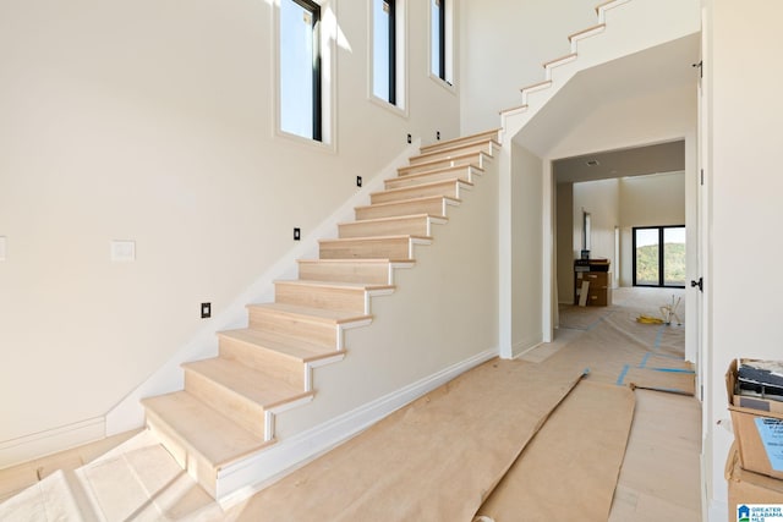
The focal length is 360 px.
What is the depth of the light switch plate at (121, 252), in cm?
212.9
